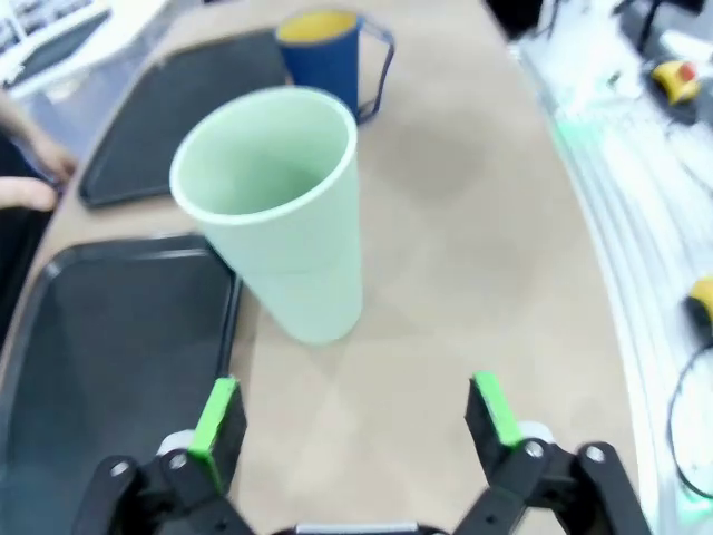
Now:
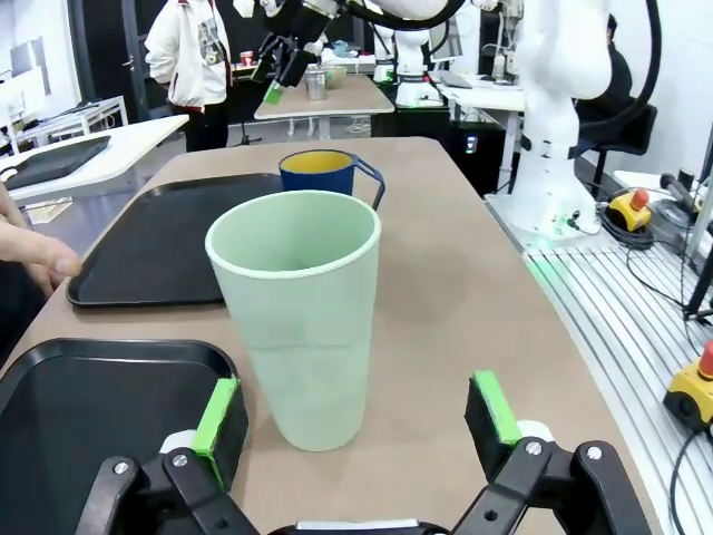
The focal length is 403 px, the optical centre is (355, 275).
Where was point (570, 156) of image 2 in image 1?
[615, 12]
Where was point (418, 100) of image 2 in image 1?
out of view
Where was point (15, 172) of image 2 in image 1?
[22, 68]
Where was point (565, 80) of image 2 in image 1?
out of view
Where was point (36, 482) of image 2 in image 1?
[71, 393]
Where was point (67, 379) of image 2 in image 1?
[88, 284]
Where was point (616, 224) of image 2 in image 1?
[660, 91]
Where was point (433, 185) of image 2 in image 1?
[459, 36]
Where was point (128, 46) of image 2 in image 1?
out of view
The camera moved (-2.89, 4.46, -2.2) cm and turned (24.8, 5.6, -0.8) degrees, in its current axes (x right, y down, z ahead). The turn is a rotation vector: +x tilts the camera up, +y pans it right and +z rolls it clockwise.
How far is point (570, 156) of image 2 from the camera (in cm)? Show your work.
In image 1: (615, 12)
Lens distortion: too large to triangulate
Depth ≈ 68.2 cm
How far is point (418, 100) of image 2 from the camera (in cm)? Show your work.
In image 1: out of view, so can't triangulate
Depth ≈ 175.5 cm
